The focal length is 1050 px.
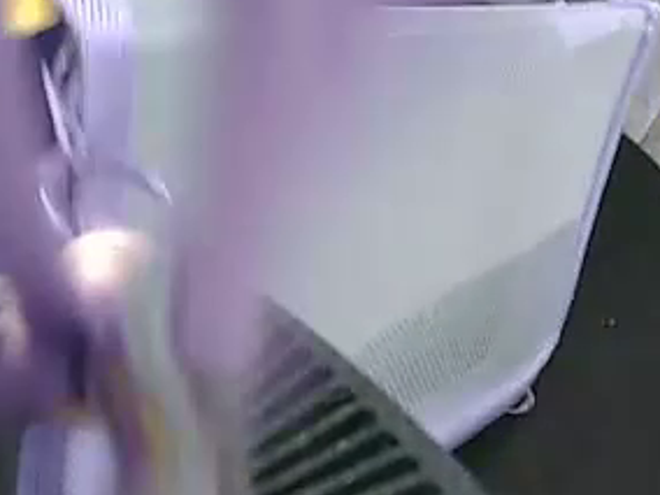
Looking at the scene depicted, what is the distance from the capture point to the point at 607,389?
37.5 cm

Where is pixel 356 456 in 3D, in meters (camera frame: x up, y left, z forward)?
(-0.019, -0.002, 0.099)

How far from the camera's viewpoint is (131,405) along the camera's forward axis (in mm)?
121

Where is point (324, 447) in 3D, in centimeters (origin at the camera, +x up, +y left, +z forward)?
(-1.8, 0.1, 10.0)

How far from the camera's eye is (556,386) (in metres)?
0.363

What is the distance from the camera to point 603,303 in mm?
399

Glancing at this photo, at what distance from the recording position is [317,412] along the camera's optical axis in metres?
0.104

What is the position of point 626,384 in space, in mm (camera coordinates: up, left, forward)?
(-45, -99, 382)

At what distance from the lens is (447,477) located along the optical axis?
0.097 meters

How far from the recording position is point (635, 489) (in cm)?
35.7

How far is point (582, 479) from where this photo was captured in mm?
347

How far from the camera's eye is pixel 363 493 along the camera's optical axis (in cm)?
9.5
